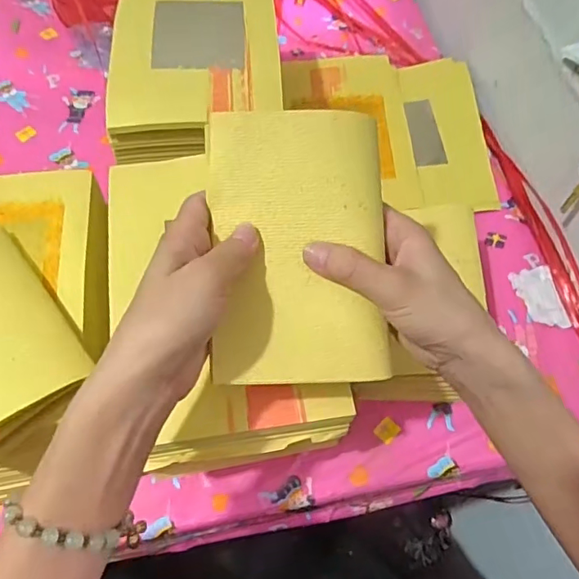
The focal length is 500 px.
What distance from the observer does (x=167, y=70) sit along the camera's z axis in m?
0.47

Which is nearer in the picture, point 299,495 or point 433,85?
point 299,495

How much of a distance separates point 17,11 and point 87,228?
48.7cm

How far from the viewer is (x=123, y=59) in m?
0.47

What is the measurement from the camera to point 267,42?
0.50 metres

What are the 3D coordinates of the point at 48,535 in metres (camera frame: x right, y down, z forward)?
(-0.108, 0.110, 0.225)

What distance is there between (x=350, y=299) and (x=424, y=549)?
841 millimetres

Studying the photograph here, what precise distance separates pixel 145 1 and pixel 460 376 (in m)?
0.48

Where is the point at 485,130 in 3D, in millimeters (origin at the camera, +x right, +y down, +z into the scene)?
(242, -196, 622)

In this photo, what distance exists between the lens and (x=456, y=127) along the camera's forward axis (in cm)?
62.6

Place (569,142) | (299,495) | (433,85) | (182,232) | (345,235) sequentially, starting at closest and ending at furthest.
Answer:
(182,232) < (345,235) < (299,495) < (569,142) < (433,85)

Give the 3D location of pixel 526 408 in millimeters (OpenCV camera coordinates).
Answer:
(137, 69, 292)

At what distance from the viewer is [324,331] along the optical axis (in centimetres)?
30.4

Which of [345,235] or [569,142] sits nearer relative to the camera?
[345,235]

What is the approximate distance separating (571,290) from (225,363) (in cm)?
39.4

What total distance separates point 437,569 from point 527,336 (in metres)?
0.64

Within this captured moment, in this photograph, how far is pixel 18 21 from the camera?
69.1 cm

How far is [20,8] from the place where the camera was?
2.309 ft

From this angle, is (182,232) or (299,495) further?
(299,495)

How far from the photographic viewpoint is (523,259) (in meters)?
0.54

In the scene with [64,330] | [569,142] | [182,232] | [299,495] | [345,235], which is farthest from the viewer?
[569,142]

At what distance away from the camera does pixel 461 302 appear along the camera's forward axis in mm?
287

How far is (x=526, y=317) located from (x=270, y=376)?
324mm
